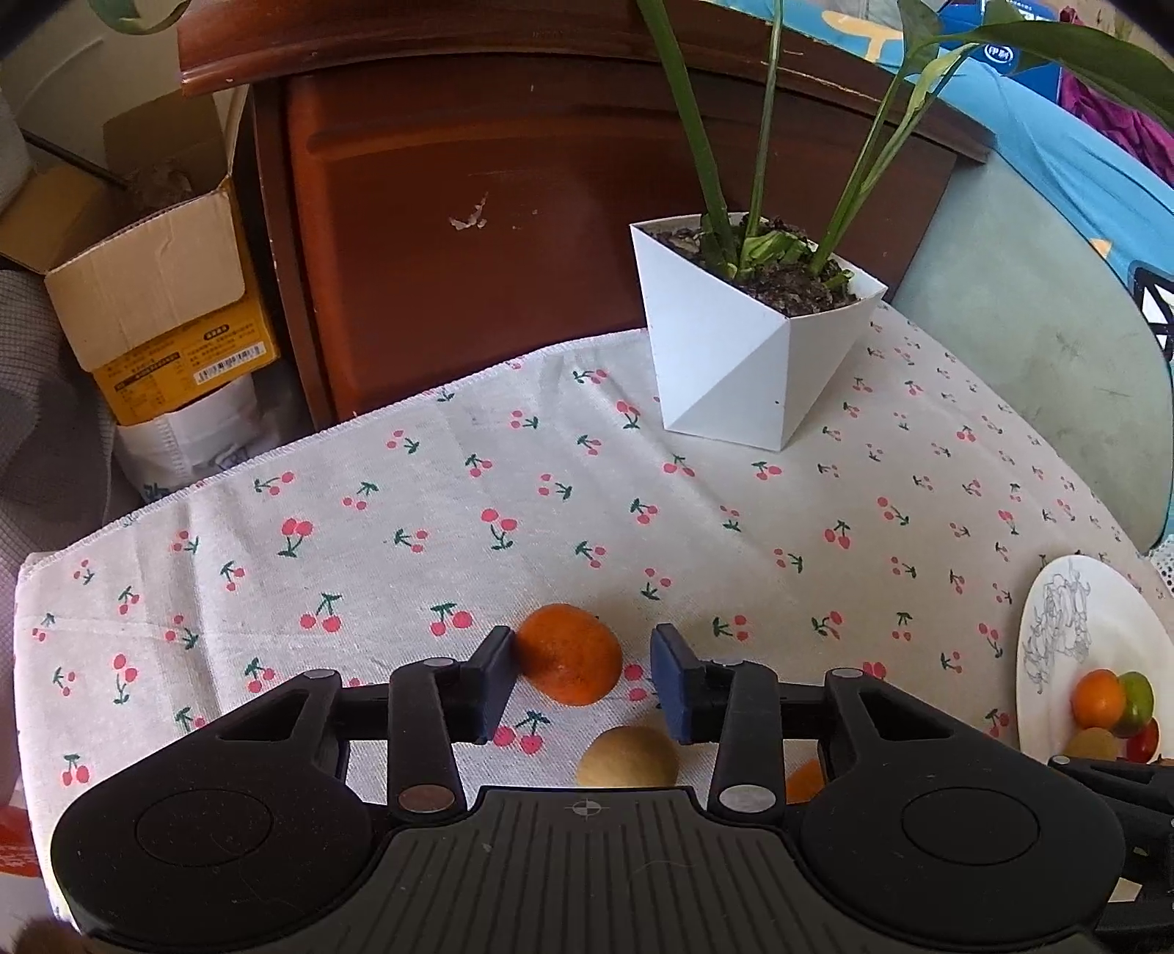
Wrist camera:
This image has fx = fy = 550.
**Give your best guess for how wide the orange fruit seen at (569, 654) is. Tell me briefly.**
Roughly 29 mm.

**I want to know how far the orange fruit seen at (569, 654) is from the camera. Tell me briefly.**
137 mm, roughly.

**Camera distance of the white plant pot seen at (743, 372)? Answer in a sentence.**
It's 199 mm away.

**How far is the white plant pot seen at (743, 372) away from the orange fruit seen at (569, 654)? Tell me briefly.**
Close to 126 mm.

